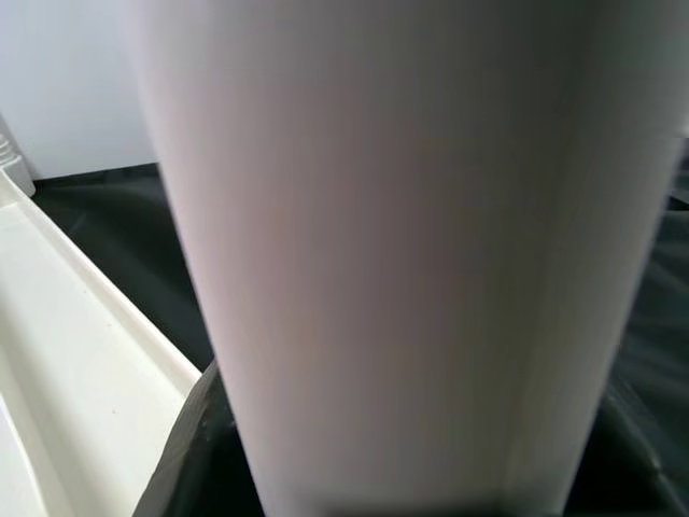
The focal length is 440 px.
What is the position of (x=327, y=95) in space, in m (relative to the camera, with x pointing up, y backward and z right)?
(0.015, -0.041, -0.002)

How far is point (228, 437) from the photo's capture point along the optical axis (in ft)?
0.200

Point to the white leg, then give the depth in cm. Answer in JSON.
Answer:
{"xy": [399, 247], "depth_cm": 4.3}

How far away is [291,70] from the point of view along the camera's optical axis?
0.042m

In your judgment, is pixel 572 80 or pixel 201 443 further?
pixel 201 443

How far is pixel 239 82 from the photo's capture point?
0.045 metres

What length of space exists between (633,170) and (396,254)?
0.063 meters

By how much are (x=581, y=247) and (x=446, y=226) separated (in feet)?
0.181

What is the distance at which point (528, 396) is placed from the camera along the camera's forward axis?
57mm

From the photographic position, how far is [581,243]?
0.273 ft

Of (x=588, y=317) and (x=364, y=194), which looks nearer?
(x=364, y=194)

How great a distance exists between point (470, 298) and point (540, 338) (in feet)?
0.061

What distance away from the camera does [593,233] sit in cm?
9.3

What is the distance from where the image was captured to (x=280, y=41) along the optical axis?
0.136 feet

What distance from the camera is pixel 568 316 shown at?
6.9 centimetres

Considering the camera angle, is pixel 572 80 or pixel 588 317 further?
pixel 588 317

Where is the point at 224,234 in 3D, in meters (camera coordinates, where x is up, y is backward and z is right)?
(0.002, -0.052, -0.014)
